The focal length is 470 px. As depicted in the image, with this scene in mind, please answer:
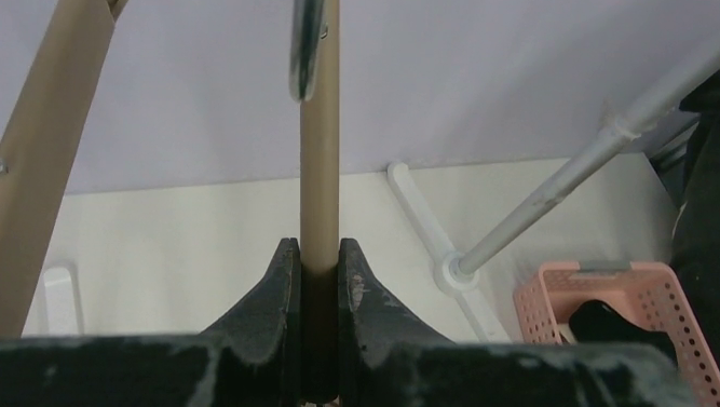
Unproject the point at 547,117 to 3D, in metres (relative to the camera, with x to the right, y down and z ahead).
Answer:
(0.279, -0.130, 0.711)

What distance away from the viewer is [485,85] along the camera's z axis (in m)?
0.607

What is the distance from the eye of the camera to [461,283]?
2.104ft

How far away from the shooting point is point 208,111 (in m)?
0.521

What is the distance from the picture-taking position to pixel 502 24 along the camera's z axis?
0.518 meters

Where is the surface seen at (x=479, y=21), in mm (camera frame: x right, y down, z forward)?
(128, -197, 505)

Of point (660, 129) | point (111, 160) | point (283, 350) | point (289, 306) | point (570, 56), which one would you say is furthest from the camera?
point (660, 129)

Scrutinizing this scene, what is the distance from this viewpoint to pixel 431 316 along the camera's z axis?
25.00 inches

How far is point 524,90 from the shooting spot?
0.636 metres

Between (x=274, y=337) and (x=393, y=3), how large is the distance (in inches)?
17.30

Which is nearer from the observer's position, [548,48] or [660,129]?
[548,48]

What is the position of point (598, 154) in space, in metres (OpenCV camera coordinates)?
(0.191, -0.040, 0.387)

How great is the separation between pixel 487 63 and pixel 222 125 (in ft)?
1.073

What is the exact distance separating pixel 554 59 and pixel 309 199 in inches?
22.36

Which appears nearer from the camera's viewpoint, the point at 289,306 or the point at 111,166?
the point at 289,306

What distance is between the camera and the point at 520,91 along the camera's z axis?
2.082 feet

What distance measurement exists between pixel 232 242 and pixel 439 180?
0.335 metres

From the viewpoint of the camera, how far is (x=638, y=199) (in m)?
0.831

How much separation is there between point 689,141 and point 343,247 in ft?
2.752

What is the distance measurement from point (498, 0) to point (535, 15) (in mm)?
60

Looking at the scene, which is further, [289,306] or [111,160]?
[111,160]

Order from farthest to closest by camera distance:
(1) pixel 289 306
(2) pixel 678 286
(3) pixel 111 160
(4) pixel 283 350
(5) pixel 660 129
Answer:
(5) pixel 660 129 → (2) pixel 678 286 → (3) pixel 111 160 → (1) pixel 289 306 → (4) pixel 283 350

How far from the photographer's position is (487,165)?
785 mm
